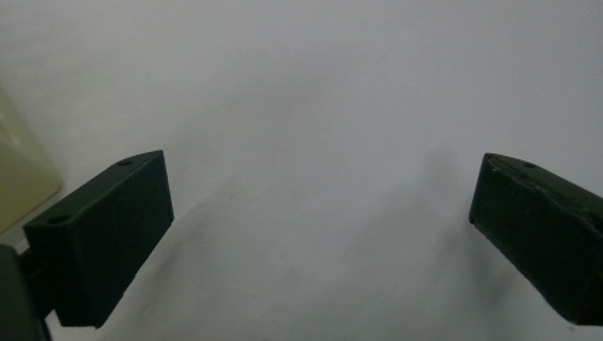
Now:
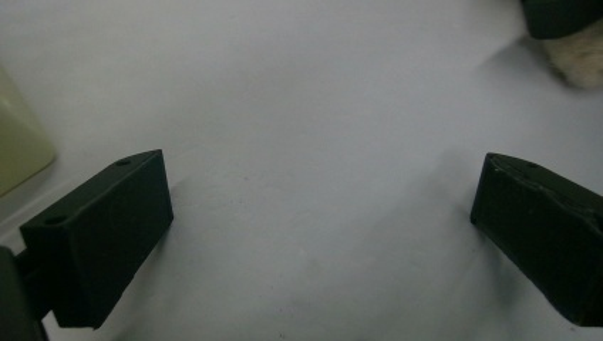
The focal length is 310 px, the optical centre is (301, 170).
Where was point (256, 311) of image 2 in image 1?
[240, 317]
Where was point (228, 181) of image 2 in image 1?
[214, 200]
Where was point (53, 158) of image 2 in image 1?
[59, 186]
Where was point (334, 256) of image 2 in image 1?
[310, 264]
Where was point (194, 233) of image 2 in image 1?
[184, 249]
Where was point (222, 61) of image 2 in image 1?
[208, 90]
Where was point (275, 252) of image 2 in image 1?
[256, 262]
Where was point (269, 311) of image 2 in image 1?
[251, 317]
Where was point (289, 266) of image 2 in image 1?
[269, 275]
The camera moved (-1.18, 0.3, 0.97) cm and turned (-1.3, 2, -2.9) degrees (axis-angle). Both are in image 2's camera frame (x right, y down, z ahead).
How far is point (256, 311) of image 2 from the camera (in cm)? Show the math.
In image 1: (240, 317)
Lens distortion: small
Corrected for the turn = (240, 317) rotated by (1.3, -2, 2.9) degrees = (222, 306)
Shift in x = 222 - 256 = -34 px
Pixels from centre = 222 - 301 = -79 px
Depth = (focal length × move right - pixels from centre × move ahead) / shift = (310 × (-1.18) - (-79) × 0.97) / (-34) = (-365.8 - (-76.63)) / (-34) = -289.17 / (-34) = 8.5 cm
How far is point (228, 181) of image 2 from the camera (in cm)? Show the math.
In image 1: (214, 200)
Lens distortion: small
Corrected for the turn = (214, 200) rotated by (1.3, -2, 2.9) degrees = (201, 188)
Shift in x = 201 - 228 = -27 px
Pixels from centre = 201 - 301 = -100 px
Depth = (focal length × move right - pixels from centre × move ahead) / shift = (310 × (-1.18) - (-100) × 0.97) / (-27) = (-365.8 - (-97)) / (-27) = -268.8 / (-27) = 10.0 cm
